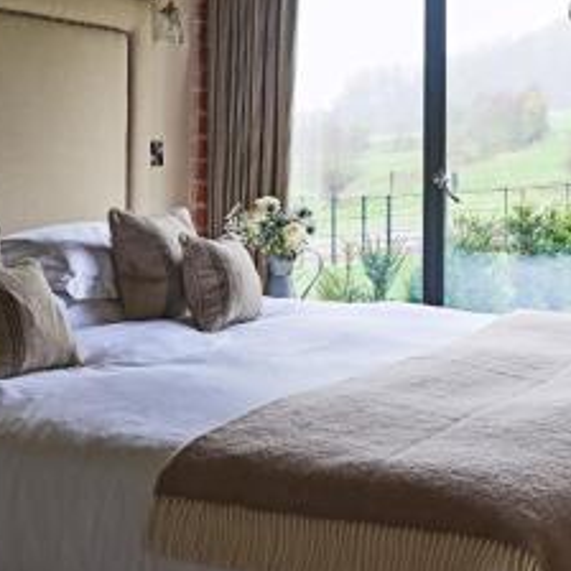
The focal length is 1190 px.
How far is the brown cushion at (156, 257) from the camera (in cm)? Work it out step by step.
Endpoints: (150, 215), (150, 319)
Physical size: about 31.9 cm
Size in the image = 319 - 215 = 104 px
Distance = focal length * physical size / size in the image = 1190 * 31.9 / 104 = 365.0 cm
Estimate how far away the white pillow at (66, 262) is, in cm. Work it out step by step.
Endpoints: (2, 255), (111, 256)
Physical size: about 33.1 cm
Size in the image = sqrt((111 - 2)^2 + (256 - 255)^2) = 109 px
Distance = focal length * physical size / size in the image = 1190 * 33.1 / 109 = 361.4 cm
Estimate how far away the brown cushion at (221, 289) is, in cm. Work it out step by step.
Endpoints: (221, 238), (221, 330)
Physical size: about 27.7 cm
Size in the image = 330 - 238 = 92 px
Distance = focal length * physical size / size in the image = 1190 * 27.7 / 92 = 358.3 cm
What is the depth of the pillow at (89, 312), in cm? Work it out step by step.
Endpoints: (66, 314), (121, 313)
Physical size: about 16.7 cm
Size in the image = sqrt((121 - 66)^2 + (314 - 313)^2) = 55 px
Distance = focal length * physical size / size in the image = 1190 * 16.7 / 55 = 361.3 cm
